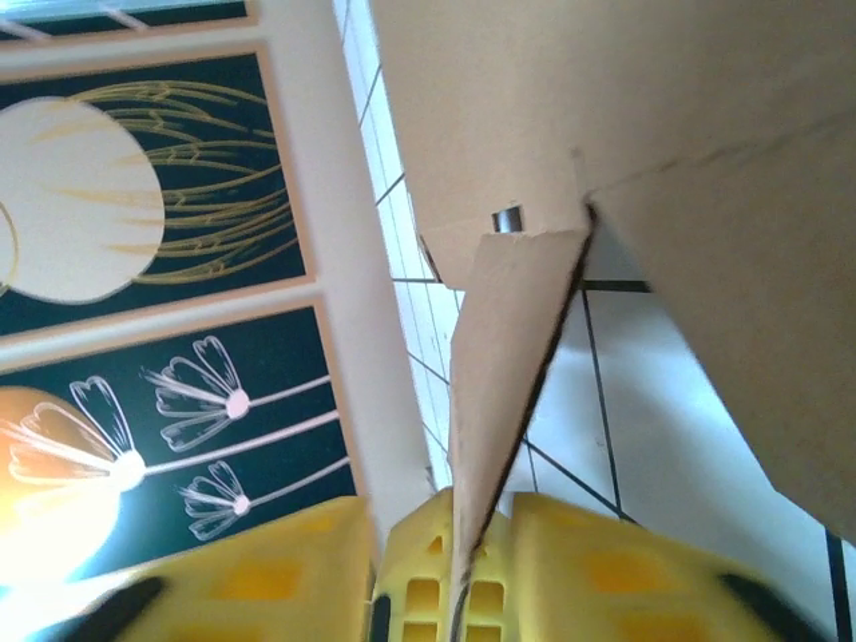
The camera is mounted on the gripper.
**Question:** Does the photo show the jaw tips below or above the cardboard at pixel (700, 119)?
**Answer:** below

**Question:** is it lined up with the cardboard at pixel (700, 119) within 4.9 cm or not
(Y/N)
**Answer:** N

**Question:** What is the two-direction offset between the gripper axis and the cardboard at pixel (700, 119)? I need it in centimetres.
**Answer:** 6.7 cm to the right, then 6.0 cm up

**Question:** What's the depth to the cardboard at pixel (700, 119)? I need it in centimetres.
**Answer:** 13.3 cm

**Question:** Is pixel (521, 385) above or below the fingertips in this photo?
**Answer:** above

